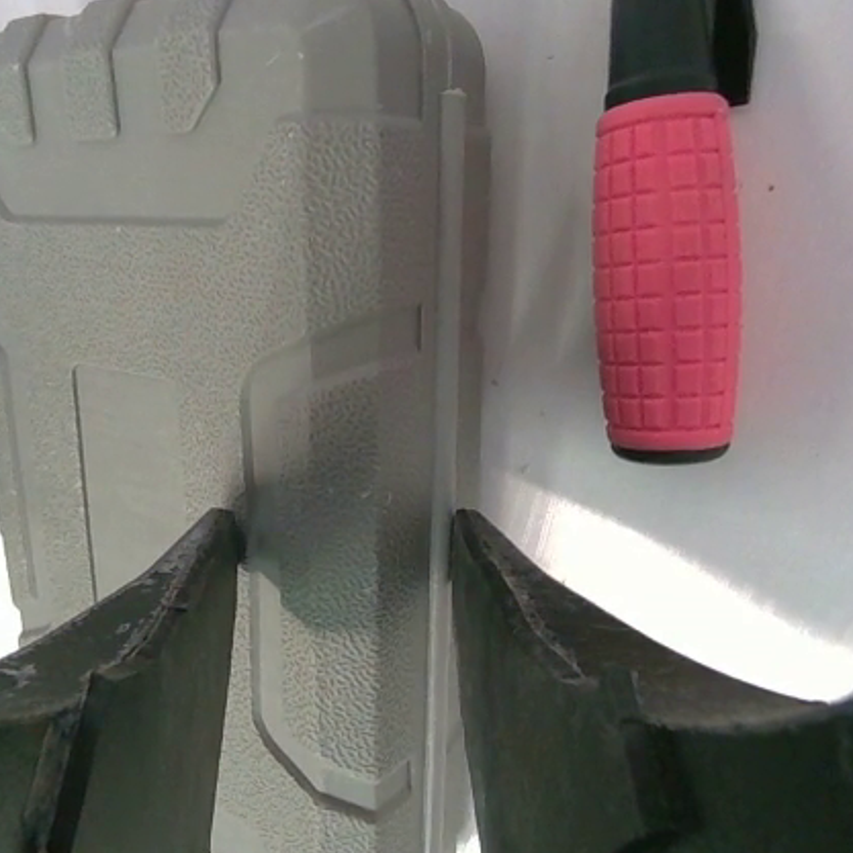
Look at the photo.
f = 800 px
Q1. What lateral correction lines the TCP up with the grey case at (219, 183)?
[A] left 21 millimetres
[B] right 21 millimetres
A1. [A]

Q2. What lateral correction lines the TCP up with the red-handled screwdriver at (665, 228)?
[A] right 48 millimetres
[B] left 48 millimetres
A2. [A]

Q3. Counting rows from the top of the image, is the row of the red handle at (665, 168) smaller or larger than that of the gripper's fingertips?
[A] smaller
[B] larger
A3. [A]

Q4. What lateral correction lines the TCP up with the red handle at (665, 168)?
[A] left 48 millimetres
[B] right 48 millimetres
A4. [B]

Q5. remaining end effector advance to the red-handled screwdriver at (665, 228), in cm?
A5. 1.7 centimetres

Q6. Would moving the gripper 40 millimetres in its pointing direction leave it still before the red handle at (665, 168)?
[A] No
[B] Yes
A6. [A]

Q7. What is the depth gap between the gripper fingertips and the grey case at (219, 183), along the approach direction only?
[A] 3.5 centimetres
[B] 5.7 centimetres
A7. [A]

